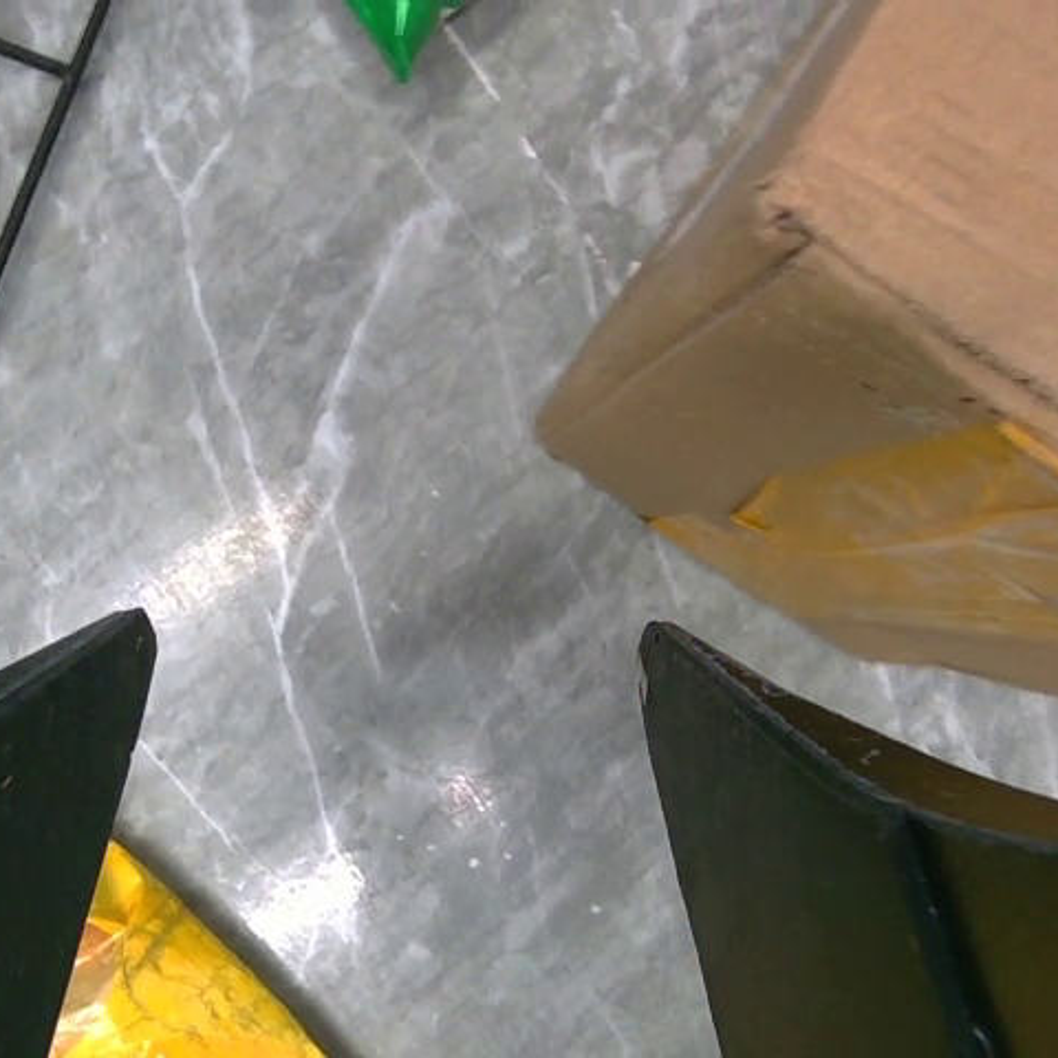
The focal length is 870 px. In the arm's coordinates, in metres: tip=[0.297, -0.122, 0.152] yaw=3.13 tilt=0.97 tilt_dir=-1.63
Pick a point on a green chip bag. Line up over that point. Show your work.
Green chip bag: pixel (397, 42)
Where the gripper would land: (385, 622)
Error right in the picture ≈ 0.001 m
Error up in the picture ≈ 0.170 m
Picture right, in the arm's axes = (cos(yaw), sin(yaw)) = (cos(3.13), sin(3.13)) = (-1.000, 0.012)
Picture up, in the arm's axes = (-sin(yaw), cos(yaw)) = (-0.012, -1.000)
Move = error right * picture right + error up * picture up = 0.001 * (-1.000, 0.012) + 0.170 * (-0.012, -1.000) = (-0.003, -0.170) m
New position = tip + move = (0.297, -0.122) + (-0.003, -0.170) = (0.294, -0.292) m
Length of the move = sqrt((-0.003)^2 + (-0.170)^2) = 0.170 m
Lined up already (within 0.02 m)? 0.170 >= 0.02, so no
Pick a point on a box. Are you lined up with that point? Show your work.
Box: pixel (858, 386)
Where the gripper would land: (385, 622)
Error right in the picture ≈ 0.072 m
Error up in the picture ≈ 0.040 m
Picture right, in the arm's axes = (cos(yaw), sin(yaw)) = (cos(3.13), sin(3.13)) = (-1.000, 0.012)
Picture up, in the arm's axes = (-sin(yaw), cos(yaw)) = (-0.012, -1.000)
Move = error right * picture right + error up * picture up = 0.072 * (-1.000, 0.012) + 0.040 * (-0.012, -1.000) = (-0.072, -0.039) m
New position = tip + move = (0.297, -0.122) + (-0.072, -0.039) = (0.225, -0.161) m
Length of the move = sqrt((-0.072)^2 + (-0.039)^2) = 0.082 m
Lined up (within 0.02 m)? 0.082 >= 0.02, so no
